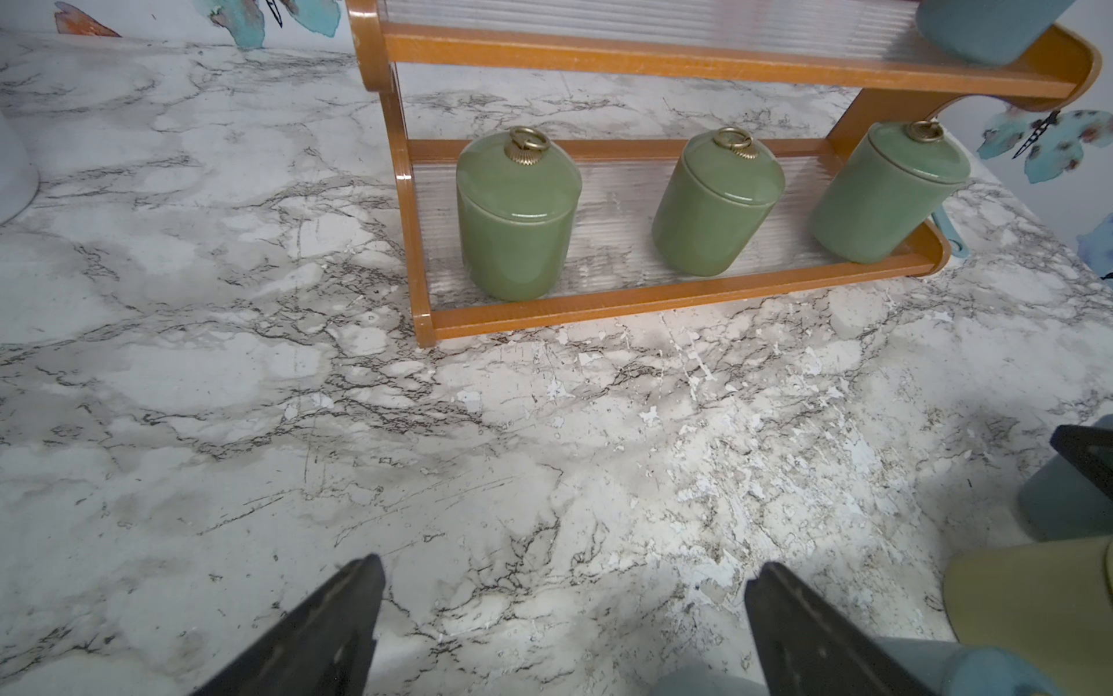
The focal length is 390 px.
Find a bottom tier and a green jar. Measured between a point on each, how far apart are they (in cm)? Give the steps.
Bottom tier: pixel (616, 279), depth ≈ 32.4 cm
Green jar: pixel (519, 184), depth ≈ 21.5 cm
Difference across the image ≈ 7.5 cm
Depth difference = 32.4 − 21.5 = 10.9 cm
Distance = √(difference across the image² + depth difference²) = √(7.5² + 10.9²) = 13.2 cm
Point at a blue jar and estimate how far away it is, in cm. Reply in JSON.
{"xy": [983, 30], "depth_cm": 25.6}
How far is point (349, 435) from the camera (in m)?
0.234
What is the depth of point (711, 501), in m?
0.253
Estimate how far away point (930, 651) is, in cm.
17.6
